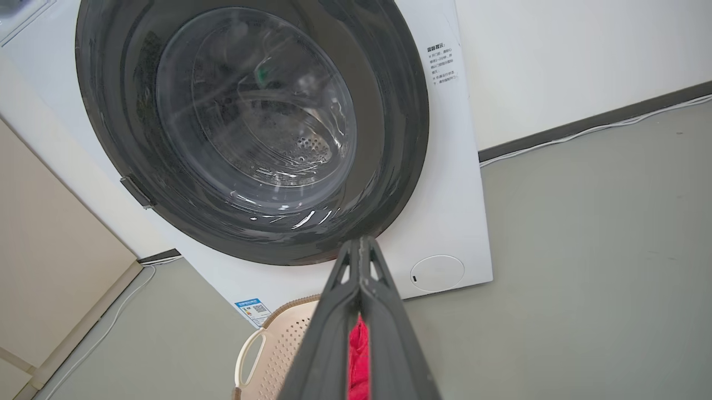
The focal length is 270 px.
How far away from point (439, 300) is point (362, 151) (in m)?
0.394

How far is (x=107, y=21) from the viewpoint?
291mm

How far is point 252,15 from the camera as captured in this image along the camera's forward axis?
0.975 feet

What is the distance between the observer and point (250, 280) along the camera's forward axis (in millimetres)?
573

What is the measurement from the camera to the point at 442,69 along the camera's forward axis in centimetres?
32.7

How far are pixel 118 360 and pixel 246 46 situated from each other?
40.36 inches

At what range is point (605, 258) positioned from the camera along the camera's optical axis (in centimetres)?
52.3

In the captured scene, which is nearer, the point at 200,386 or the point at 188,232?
the point at 188,232

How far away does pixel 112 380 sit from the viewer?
73.4cm

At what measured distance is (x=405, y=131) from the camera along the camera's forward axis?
332 mm

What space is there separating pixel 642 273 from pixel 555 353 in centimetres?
24.0

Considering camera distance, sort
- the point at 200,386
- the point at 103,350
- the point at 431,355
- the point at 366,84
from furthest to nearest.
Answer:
1. the point at 103,350
2. the point at 200,386
3. the point at 431,355
4. the point at 366,84

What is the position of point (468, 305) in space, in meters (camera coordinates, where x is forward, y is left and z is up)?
(0.549, -0.230, -0.217)

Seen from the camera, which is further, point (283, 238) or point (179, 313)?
point (179, 313)

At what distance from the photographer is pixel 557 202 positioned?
0.685 meters

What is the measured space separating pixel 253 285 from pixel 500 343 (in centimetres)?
49.8

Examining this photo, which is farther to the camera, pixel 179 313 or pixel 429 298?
pixel 179 313

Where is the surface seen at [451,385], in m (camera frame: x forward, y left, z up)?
(0.446, -0.162, -0.312)

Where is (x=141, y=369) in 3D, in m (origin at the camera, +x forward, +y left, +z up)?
(0.733, 0.611, -0.481)

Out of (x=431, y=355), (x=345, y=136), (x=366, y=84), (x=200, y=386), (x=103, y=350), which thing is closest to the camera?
(x=366, y=84)

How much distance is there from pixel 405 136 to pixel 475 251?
285 millimetres

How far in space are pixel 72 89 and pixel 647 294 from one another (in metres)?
0.973

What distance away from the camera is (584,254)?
21.49 inches
